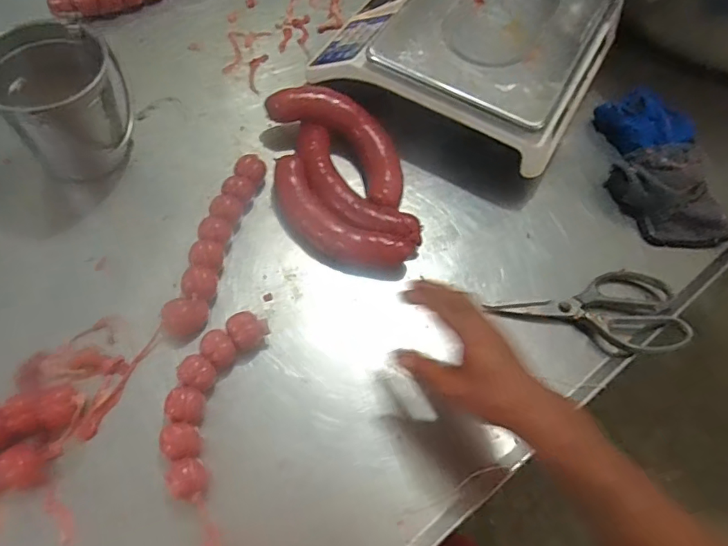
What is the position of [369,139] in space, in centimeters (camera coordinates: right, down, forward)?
(0.5, -16.5, 62.7)

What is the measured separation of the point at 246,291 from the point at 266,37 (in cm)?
41.0

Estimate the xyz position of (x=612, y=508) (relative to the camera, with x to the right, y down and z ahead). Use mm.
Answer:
(173, 166, 372)

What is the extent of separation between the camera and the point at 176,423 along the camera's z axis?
460 mm

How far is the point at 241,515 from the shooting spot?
443 mm

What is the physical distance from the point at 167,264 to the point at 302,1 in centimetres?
47.0

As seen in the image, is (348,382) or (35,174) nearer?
(348,382)

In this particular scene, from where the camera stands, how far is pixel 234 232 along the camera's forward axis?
23.04 inches

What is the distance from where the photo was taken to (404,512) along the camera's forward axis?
47.1cm

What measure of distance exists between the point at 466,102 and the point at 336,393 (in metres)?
0.357

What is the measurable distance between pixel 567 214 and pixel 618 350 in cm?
18.1

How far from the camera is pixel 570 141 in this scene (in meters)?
0.693

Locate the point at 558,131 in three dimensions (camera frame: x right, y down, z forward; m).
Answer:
(0.243, -0.178, 0.660)

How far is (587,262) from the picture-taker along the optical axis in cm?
63.2

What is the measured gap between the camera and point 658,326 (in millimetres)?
565

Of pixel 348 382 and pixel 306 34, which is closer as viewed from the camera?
pixel 348 382

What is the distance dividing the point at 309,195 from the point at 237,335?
0.605 feet

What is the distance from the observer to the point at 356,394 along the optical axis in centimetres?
51.4

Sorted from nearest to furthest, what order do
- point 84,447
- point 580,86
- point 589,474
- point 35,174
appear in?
point 589,474 → point 84,447 → point 35,174 → point 580,86

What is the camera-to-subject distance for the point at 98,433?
0.468 metres

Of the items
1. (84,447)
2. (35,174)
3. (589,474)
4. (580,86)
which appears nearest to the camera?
(589,474)

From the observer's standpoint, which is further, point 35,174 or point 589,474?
point 35,174

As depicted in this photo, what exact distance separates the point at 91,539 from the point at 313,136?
0.478 metres
